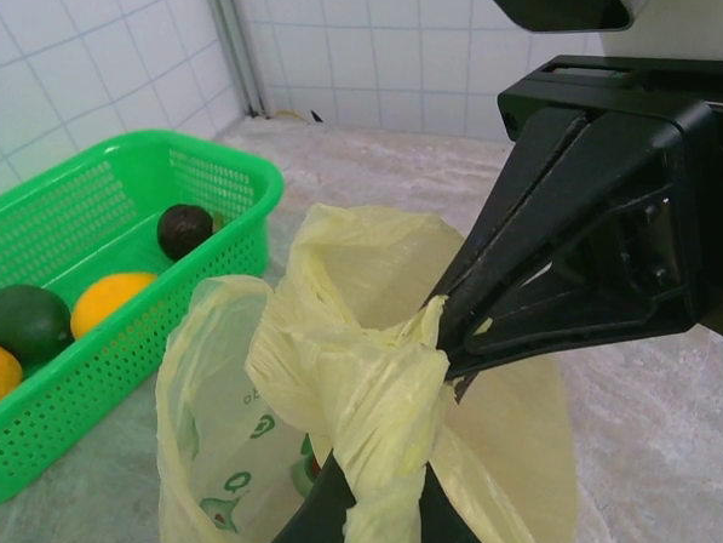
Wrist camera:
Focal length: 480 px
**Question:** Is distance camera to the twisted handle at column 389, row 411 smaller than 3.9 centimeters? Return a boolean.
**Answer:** false

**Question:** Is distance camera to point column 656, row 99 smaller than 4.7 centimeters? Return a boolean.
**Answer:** false

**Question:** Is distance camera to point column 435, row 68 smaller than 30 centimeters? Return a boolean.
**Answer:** false

